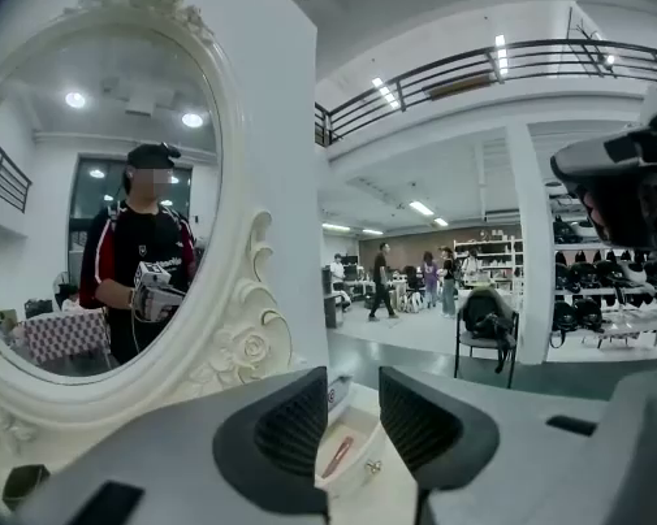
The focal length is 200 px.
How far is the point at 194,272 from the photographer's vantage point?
0.26 m

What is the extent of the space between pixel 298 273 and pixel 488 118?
2.44 m

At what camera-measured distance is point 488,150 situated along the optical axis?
2.06 metres

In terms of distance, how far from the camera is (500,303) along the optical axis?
124.3cm

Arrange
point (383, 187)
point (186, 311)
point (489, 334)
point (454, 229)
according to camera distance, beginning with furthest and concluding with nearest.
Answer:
point (454, 229), point (383, 187), point (489, 334), point (186, 311)

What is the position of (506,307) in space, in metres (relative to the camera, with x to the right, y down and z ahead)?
(1.453, 0.358, 1.206)

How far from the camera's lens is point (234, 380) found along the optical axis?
278 millimetres

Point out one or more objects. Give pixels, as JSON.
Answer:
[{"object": "open drawer", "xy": [358, 448]}]

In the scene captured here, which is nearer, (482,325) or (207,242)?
(207,242)

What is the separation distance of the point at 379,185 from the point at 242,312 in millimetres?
3831

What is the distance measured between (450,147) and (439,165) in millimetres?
734

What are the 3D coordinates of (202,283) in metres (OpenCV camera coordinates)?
(-0.176, 0.028, 0.252)

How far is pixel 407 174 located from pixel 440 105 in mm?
1498

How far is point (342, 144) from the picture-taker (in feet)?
8.44

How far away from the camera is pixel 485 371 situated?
131.7cm

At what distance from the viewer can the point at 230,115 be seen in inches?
11.14

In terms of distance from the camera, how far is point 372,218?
14.800 ft

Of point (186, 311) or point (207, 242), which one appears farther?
point (207, 242)
